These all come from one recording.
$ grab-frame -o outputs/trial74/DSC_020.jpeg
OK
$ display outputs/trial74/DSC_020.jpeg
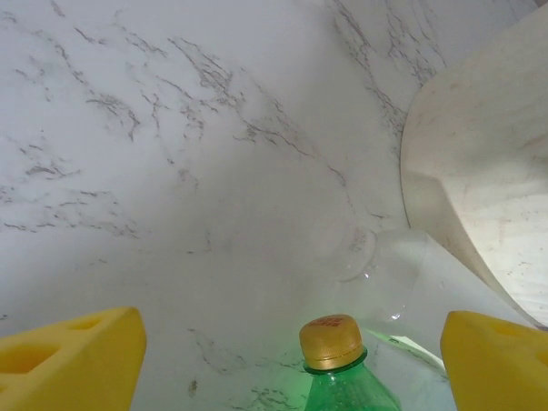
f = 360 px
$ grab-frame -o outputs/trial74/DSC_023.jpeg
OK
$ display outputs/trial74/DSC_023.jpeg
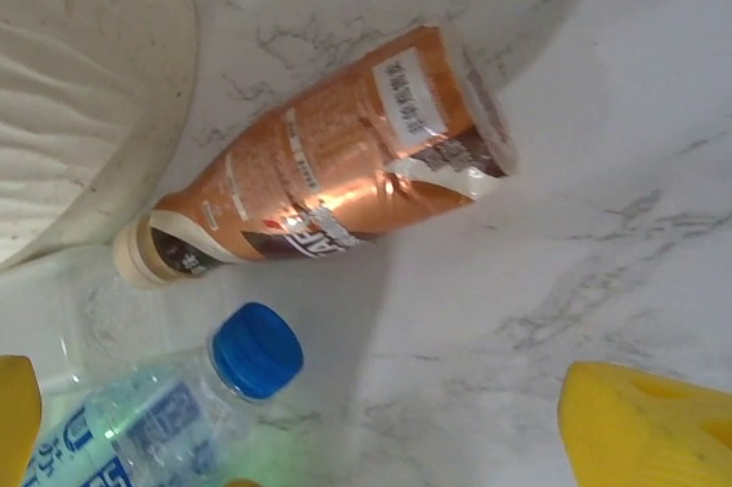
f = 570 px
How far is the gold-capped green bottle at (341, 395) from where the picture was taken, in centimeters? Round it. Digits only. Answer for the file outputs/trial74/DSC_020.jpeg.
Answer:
17
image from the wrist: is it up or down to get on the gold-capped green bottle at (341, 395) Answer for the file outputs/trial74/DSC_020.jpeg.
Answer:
down
